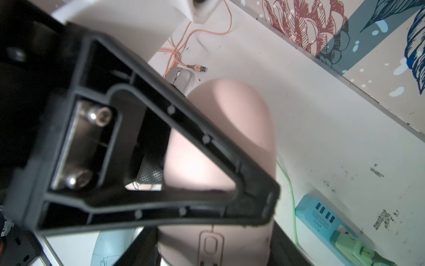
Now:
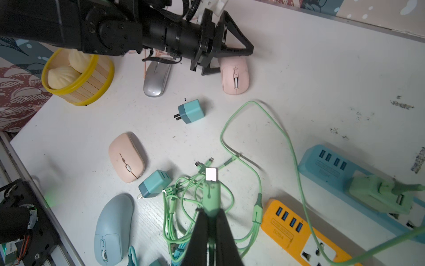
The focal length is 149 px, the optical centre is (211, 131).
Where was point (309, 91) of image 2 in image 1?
[312, 143]
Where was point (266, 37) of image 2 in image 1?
[284, 79]
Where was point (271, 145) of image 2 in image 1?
hidden
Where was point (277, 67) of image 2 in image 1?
[290, 112]
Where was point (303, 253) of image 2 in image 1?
out of view
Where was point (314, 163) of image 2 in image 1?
[311, 213]
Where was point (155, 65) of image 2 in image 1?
[174, 76]
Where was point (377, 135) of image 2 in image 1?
[356, 193]
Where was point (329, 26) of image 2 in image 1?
[336, 85]
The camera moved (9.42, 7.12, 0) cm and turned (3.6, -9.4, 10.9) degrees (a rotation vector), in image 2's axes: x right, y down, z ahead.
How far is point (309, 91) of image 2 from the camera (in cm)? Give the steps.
In image 1: (312, 143)
Lens distortion: small
Corrected for the turn = (312, 143) rotated by (-3.6, 9.4, -10.9) degrees = (354, 130)
Parallax in x = 354 - 309 = 45 px
Pixels from centre = 354 - 211 = 143 px
Depth = (focal length * move right - pixels from centre * move ahead) / parallax = (149 * 9.42 - 143 * 0) / 45 = (1403.58 - 0) / 45 = 1403.58 / 45 = 31.2 cm
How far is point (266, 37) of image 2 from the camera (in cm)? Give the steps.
In image 1: (284, 79)
Lens distortion: small, but non-square pixels can throw off triangulation
Depth by eye ~ 36.9 cm
